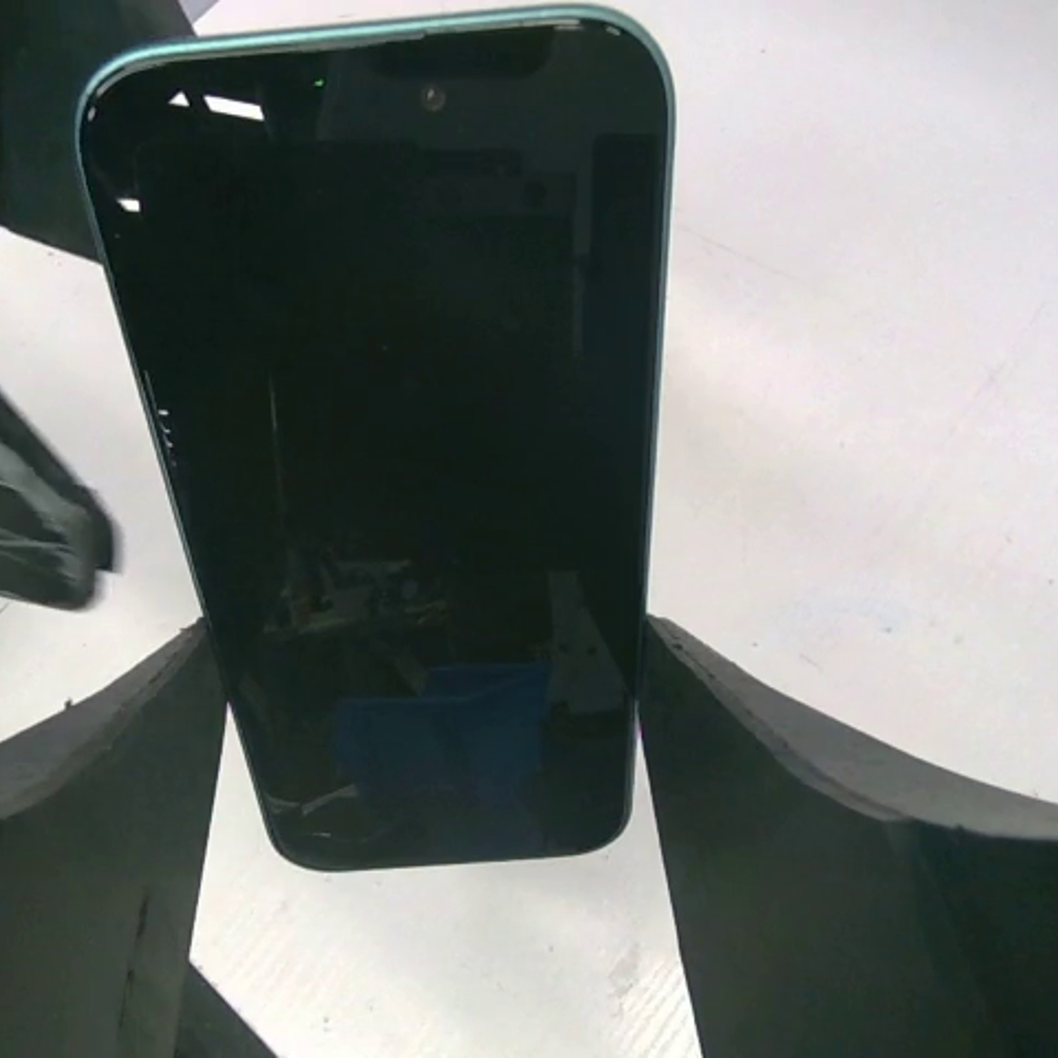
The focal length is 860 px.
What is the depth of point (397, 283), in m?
0.11
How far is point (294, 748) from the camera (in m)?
0.15
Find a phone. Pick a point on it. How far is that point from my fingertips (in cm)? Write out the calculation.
Where the fingertips would meet: pixel (433, 642), depth ≈ 14.9 cm
Phone: pixel (395, 419), depth ≈ 11.9 cm
Ahead = object depth - fingertip depth = 11.9 - 14.9 = -3.0 cm
Right of the fingertips ≈ -0.5 cm
Down from the fingertips ≈ -3.4 cm
Distance = √(ahead² + right² + down²) = √((-3.0)² + (-0.5)² + (-3.4)²) = 4.6 cm
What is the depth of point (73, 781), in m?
0.09
